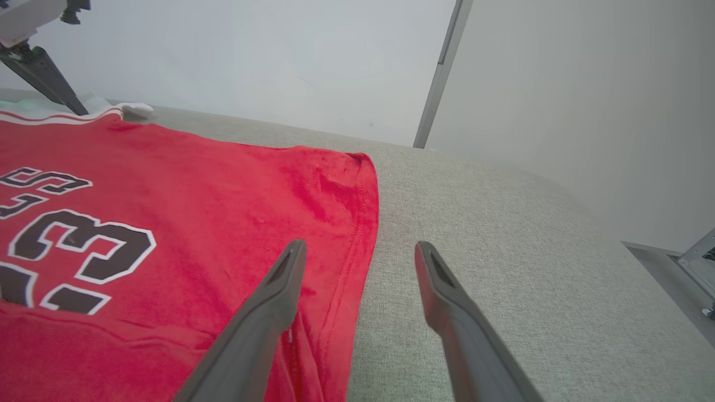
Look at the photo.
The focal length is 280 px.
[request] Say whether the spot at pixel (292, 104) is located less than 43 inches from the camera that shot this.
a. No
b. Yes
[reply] b
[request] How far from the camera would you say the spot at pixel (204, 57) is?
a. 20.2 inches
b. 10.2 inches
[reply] a
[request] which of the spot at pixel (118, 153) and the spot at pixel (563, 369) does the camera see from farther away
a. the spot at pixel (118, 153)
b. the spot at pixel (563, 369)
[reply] a
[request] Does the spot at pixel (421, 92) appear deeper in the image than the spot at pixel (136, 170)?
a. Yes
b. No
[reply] a
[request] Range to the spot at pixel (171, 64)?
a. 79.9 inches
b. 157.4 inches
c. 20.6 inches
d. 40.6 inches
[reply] c
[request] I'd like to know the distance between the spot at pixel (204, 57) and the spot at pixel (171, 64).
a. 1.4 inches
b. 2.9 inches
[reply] b
